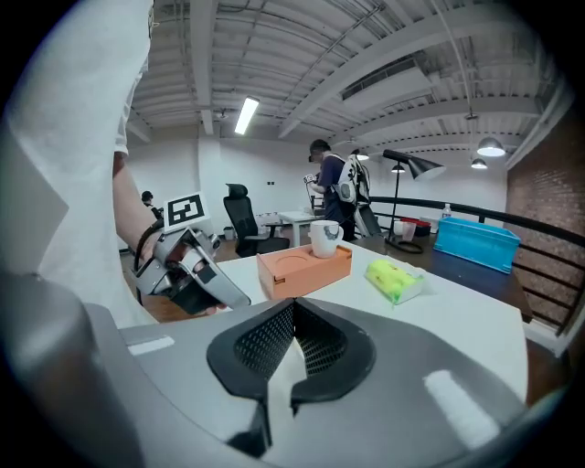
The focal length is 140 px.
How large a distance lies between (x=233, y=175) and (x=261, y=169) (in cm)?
79.5

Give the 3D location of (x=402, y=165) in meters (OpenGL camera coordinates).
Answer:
(4.036, 2.432, -4.083)

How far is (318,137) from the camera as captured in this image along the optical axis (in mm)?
4136

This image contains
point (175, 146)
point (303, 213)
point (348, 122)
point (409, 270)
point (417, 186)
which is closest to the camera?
point (409, 270)

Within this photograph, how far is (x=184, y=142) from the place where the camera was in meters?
2.62

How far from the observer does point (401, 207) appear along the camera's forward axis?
11.878 feet

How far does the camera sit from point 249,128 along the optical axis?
3.28 metres

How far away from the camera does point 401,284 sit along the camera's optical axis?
9.93 inches

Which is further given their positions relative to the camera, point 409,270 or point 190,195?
point 409,270

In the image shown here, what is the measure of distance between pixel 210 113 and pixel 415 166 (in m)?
3.33

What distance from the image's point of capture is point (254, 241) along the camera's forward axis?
123.1cm

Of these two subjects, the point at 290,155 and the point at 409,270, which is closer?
the point at 409,270

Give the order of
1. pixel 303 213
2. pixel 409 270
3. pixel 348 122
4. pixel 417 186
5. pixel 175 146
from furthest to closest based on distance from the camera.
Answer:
pixel 417 186, pixel 348 122, pixel 175 146, pixel 303 213, pixel 409 270

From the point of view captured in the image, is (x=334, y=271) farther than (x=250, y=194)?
No

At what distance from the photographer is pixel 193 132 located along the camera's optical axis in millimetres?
2662

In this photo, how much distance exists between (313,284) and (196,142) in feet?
14.10

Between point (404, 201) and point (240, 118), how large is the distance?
9.674 ft

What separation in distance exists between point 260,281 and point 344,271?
24.4 cm

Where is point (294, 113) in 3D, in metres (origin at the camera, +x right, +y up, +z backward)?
(0.015, 2.734, -2.649)

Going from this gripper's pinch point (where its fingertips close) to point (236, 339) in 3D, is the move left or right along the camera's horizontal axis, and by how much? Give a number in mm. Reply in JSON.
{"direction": "left", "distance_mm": 18}

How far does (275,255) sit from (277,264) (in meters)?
0.06

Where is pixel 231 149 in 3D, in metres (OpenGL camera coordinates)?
(-1.677, 2.199, -3.217)

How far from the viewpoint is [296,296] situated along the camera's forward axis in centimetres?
30.9

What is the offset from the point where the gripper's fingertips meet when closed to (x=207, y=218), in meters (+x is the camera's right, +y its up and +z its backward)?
(-0.111, 0.071, -0.064)

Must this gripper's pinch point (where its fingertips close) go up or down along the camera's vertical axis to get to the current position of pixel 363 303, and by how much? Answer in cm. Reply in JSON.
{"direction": "down", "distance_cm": 11.4}

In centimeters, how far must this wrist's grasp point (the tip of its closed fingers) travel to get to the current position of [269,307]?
2.0

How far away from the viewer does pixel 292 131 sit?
3.76m
